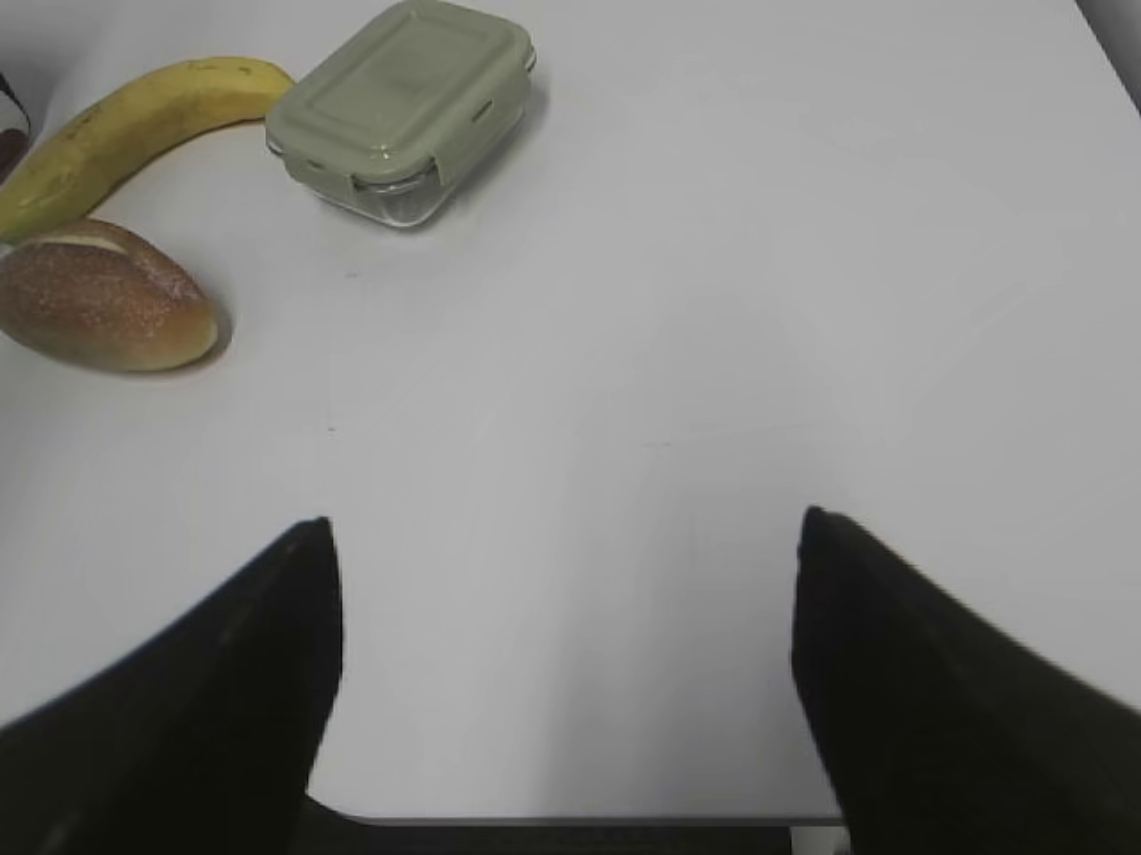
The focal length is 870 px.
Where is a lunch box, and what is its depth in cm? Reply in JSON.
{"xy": [403, 107], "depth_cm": 45.1}
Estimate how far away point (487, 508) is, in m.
0.381
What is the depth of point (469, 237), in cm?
48.0
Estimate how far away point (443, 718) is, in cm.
33.2
